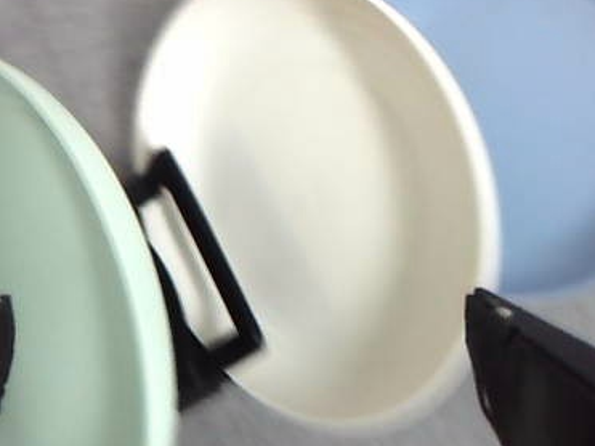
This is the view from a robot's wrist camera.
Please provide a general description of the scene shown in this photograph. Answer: The photograph shows three round, shallow dishes on a grey surface: a pale green one at the left, a white one in the middle and a blue one at the right. Black parts, apparently belonging to the gripper, intrude into the view, including an open rectangular frame that overlaps the white dish. The image is somewhat blurred.
Tell me how far into the scene the white plate at pixel (316, 186) sits, measured from the camera. Answer: 0.33 m
Quick check: how far is the surface at (406, 243) from the white plate at pixel (316, 186)? Answer: 0.05 m
The surface at (300, 287) — depth? Answer: 0.35 m
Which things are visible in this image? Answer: A pale green dish, a white dish, a blue dish, a grey surface and several black gripper parts are visible.
Please tell me the depth of the green plate at pixel (13, 201) as seen from the camera. Answer: 0.26 m
